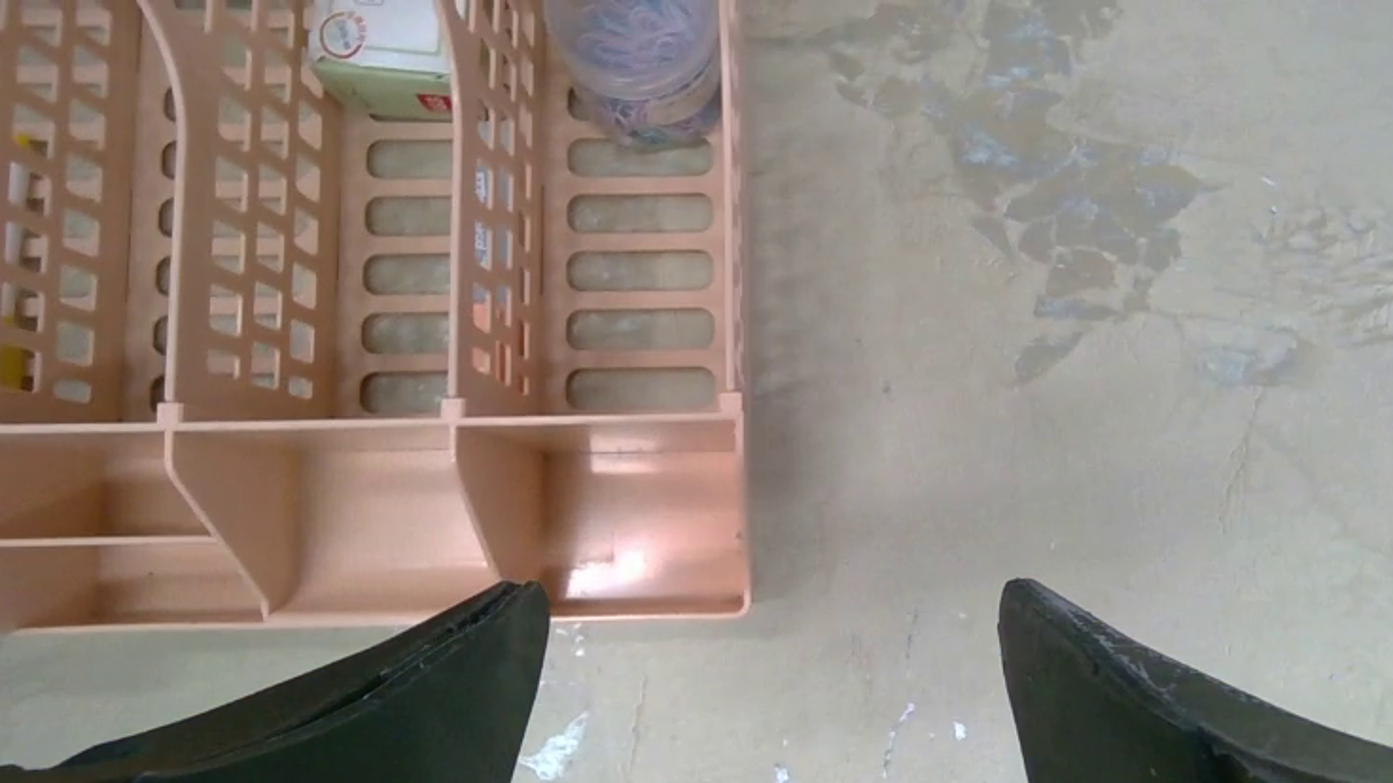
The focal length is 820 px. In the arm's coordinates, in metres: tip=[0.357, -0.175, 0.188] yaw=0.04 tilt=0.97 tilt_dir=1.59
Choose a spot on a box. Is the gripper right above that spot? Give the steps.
Box: at (377, 52)
Where the gripper would land: (775, 584)
Gap right in the picture: about -0.148 m
Gap up in the picture: about 0.194 m
Picture right, in the arm's axes = (cos(yaw), sin(yaw)) = (cos(0.04), sin(0.04)) = (0.999, 0.040)
Picture up, in the arm's axes = (-sin(yaw), cos(yaw)) = (-0.040, 0.999)
Move = gap right * picture right + gap up * picture up = -0.148 * (0.999, 0.040) + 0.194 * (-0.040, 0.999) = (-0.156, 0.188) m
New position = tip + move = (0.357, -0.175) + (-0.156, 0.188) = (0.201, 0.013) m
Distance to move = sqrt((-0.156)^2 + 0.188^2) = 0.244 m
Lined up (within 0.02 m)? 0.244 >= 0.02, so no
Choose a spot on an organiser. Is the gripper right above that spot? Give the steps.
Organiser: at (354, 471)
Where the gripper would land: (775, 584)
Gap right in the picture: about -0.164 m
Gap up in the picture: about 0.043 m
Picture right, in the arm's axes = (cos(yaw), sin(yaw)) = (cos(0.04), sin(0.04)) = (0.999, 0.040)
Picture up, in the arm's axes = (-sin(yaw), cos(yaw)) = (-0.040, 0.999)
Move = gap right * picture right + gap up * picture up = -0.164 * (0.999, 0.040) + 0.043 * (-0.040, 0.999) = (-0.166, 0.036) m
New position = tip + move = (0.357, -0.175) + (-0.166, 0.036) = (0.191, -0.139) m
Distance to move = sqrt((-0.166)^2 + 0.036^2) = 0.170 m
Lined up (within 0.02 m)? 0.170 >= 0.02, so no
